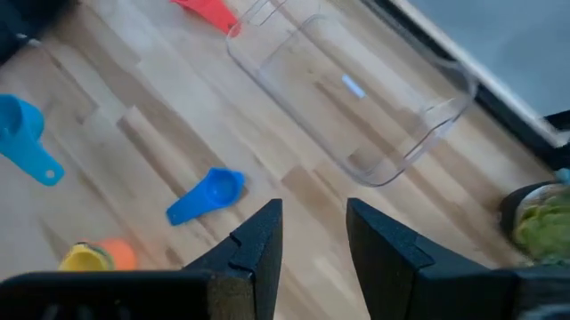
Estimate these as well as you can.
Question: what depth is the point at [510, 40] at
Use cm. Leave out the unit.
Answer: 41.7

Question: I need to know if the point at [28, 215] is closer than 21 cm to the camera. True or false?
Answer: False.

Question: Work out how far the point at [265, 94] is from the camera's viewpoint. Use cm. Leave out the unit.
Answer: 43.8

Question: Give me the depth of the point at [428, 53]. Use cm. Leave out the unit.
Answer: 41.5

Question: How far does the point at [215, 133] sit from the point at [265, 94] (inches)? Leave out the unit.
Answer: 3.8

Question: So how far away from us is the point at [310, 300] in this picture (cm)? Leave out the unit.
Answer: 40.8

